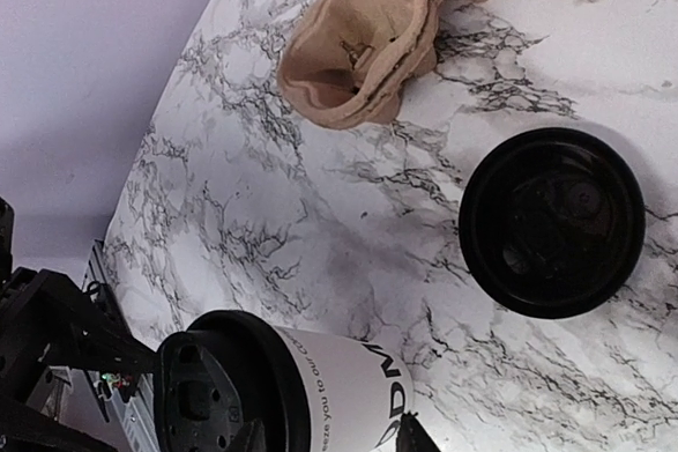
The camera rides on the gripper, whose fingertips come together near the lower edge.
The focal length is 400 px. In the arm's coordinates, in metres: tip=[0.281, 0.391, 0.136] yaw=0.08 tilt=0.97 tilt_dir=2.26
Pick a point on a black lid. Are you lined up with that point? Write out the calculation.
Black lid: pixel (551, 223)
Going straight down, the gripper lands at: (482, 388)
Gap right in the image ~ 0.045 m
Gap up in the image ~ 0.078 m
Image right, in the arm's axes = (cos(yaw), sin(yaw)) = (cos(0.08), sin(0.08)) = (0.997, 0.080)
Image up, in the arm's axes = (-sin(yaw), cos(yaw)) = (-0.080, 0.997)
Move = gap right * image right + gap up * image up = 0.045 * (0.997, 0.080) + 0.078 * (-0.080, 0.997) = (0.039, 0.081) m
New position = tip + move = (0.281, 0.391) + (0.039, 0.081) = (0.320, 0.472) m
Distance to move = sqrt(0.039**2 + 0.081**2) = 0.090 m
Lined up (within 0.02 m)? 0.090 >= 0.02, so no
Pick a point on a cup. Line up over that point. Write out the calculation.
Cup: pixel (330, 395)
Going straight down, the gripper lands at: (482, 388)
Gap right in the image ~ -0.030 m
Gap up in the image ~ 0.006 m
Image right, in the arm's axes = (cos(yaw), sin(yaw)) = (cos(0.08), sin(0.08)) = (0.997, 0.080)
Image up, in the arm's axes = (-sin(yaw), cos(yaw)) = (-0.080, 0.997)
Move = gap right * image right + gap up * image up = -0.030 * (0.997, 0.080) + 0.006 * (-0.080, 0.997) = (-0.030, 0.004) m
New position = tip + move = (0.281, 0.391) + (-0.030, 0.004) = (0.251, 0.395) m
Distance to move = sqrt((-0.030)**2 + 0.004**2) = 0.030 m
Already lined up (within 0.02 m)? 0.030 >= 0.02, so no
